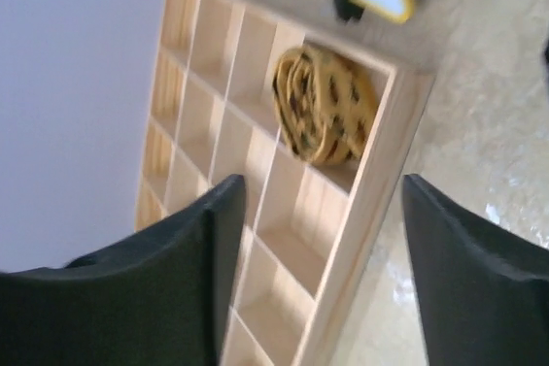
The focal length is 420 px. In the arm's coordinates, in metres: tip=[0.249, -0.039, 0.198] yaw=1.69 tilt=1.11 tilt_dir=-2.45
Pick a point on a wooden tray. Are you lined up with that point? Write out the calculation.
Wooden tray: at (316, 210)
Spot straight below the gripper: (540, 153)
Offset right in the image ≈ -0.221 m
Offset up in the image ≈ -0.071 m
Image right, in the arm's axes = (cos(yaw), sin(yaw)) = (cos(1.69), sin(1.69)) = (-0.119, 0.993)
Image up, in the arm's axes = (-sin(yaw), cos(yaw)) = (-0.993, -0.119)
Move = offset right * image right + offset up * image up = -0.221 * (-0.119, 0.993) + (-0.071) * (-0.993, -0.119) = (0.097, -0.211) m
Goal = tip + move = (0.249, -0.039) + (0.097, -0.211) = (0.346, -0.250) m
Length of the move = sqrt(0.097^2 + (-0.211)^2) = 0.232 m
Lined up (within 0.02 m)? 0.232 >= 0.02, so no
